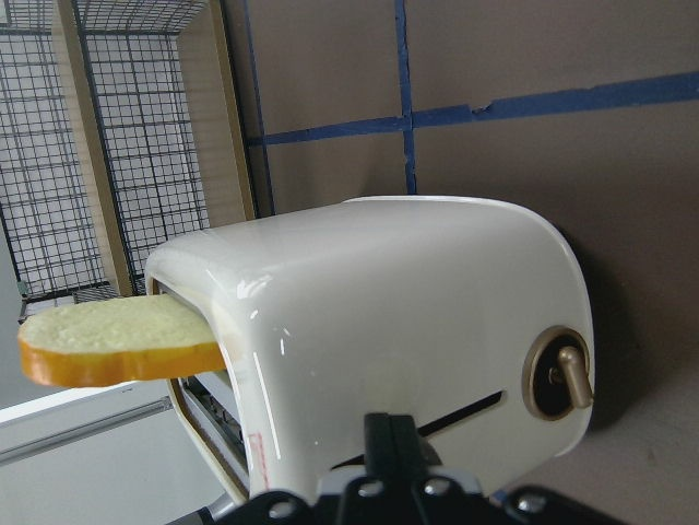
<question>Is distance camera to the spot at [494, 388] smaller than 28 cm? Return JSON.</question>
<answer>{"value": true}</answer>
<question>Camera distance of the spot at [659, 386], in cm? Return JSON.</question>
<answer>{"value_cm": 22.0}</answer>
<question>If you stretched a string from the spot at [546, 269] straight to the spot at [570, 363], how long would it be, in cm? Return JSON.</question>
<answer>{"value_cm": 4.0}</answer>
